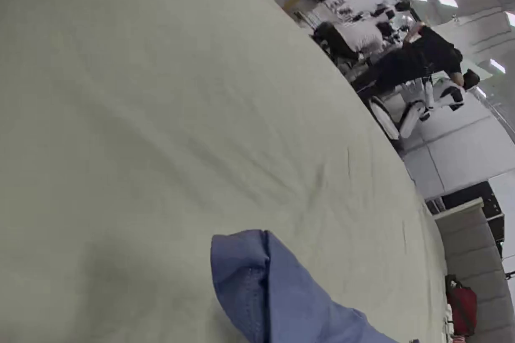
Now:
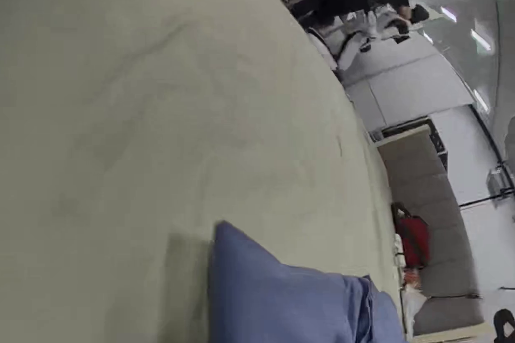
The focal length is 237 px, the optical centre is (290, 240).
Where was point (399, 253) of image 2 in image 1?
[449, 321]
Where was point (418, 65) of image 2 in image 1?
[473, 128]
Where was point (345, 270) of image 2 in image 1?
[402, 336]
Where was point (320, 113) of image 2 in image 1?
[391, 215]
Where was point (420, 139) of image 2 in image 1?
[472, 213]
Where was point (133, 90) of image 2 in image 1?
[314, 244]
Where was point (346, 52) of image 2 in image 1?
[406, 121]
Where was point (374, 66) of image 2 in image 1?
[433, 132]
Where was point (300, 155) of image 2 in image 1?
[380, 261]
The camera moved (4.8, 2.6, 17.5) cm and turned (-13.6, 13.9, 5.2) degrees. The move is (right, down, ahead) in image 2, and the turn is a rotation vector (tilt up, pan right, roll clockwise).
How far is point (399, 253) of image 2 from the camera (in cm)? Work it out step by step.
Same point in image 1: (449, 321)
Lens distortion: too large to triangulate
Depth by eye ≈ 95.1 cm
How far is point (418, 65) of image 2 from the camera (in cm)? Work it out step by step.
Same point in image 1: (473, 128)
Lens distortion: too large to triangulate
Depth by eye ≈ 237.0 cm
